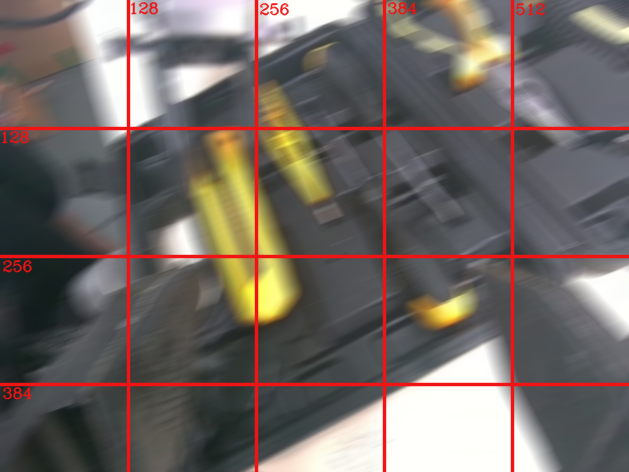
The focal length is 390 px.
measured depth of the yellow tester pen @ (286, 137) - 24.3 centimeters.
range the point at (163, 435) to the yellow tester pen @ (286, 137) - 20.0 centimeters.
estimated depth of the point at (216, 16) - 17.4 centimeters.
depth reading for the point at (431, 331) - 18.2 centimeters.
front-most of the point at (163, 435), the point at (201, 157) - The point at (163, 435).
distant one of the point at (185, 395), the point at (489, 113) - The point at (489, 113).
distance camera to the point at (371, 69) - 24.5 centimeters.
